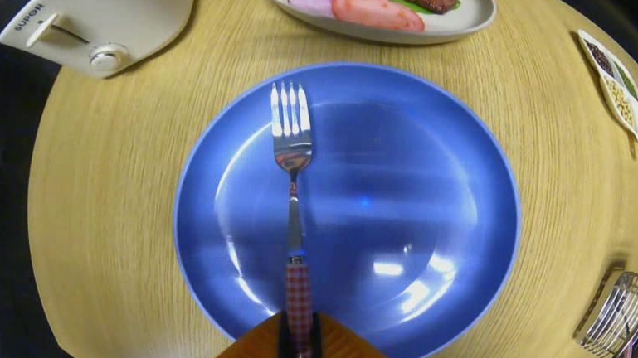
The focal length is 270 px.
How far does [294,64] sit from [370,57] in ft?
0.187

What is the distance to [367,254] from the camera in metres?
0.162

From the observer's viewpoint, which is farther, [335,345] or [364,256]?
[364,256]

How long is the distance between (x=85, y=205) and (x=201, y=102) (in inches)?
6.96

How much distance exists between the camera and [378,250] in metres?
0.162

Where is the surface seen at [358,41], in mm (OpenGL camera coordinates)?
(32, 124, -185)

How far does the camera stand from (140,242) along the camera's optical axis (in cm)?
19.1

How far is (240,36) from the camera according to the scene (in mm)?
198

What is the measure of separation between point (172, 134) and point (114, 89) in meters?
0.118

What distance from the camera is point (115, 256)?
0.195m

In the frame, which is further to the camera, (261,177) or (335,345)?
(261,177)

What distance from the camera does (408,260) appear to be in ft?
0.521

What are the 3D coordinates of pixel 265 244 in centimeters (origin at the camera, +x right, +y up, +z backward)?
(-3.4, -4.8, -16.9)

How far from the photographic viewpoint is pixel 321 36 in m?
0.188

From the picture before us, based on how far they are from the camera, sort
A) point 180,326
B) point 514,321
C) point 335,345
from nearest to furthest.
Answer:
point 335,345, point 514,321, point 180,326

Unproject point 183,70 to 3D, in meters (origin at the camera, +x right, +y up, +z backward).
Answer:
(-0.116, 0.115, -0.202)

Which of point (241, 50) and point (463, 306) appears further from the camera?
point (241, 50)

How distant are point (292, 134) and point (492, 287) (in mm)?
165

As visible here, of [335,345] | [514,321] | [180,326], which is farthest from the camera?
[180,326]

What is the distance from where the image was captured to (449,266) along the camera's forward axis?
0.502 ft

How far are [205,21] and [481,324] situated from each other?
1.281 feet

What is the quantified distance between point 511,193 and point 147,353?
359mm

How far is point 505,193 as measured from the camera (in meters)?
0.136
